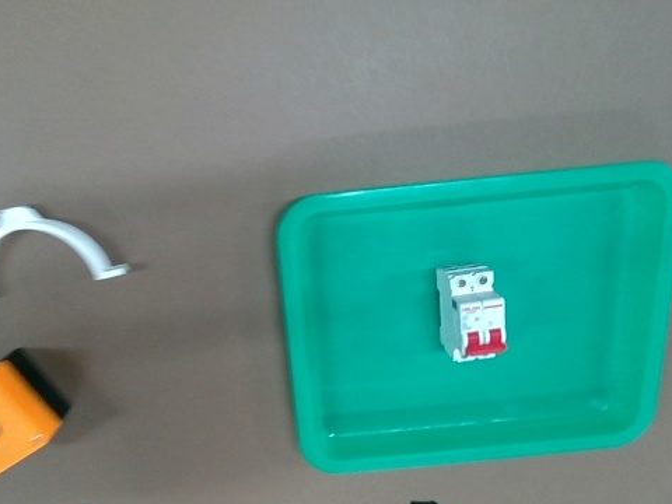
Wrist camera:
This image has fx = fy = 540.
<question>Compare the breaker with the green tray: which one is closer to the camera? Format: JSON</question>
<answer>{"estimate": "breaker"}</answer>
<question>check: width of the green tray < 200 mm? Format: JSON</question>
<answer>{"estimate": false}</answer>
